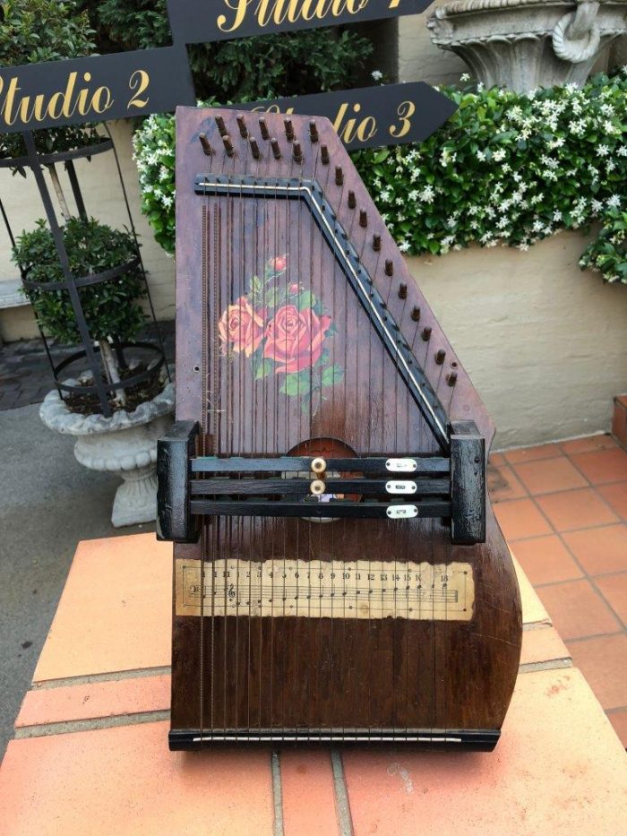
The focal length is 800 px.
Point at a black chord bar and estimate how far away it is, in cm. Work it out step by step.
Location: (315, 508)
Opposite edges: (192, 508), (450, 510)
Size in pixels = sqrt((450 - 192)^2 + (510 - 508)^2) = 258 px
Real size: about 19.4 cm
Depth = focal length * real size / size in pixels = 800 * 19.4 / 258 = 60.2 cm
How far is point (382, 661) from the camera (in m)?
0.660
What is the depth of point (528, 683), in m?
0.745
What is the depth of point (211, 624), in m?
0.658
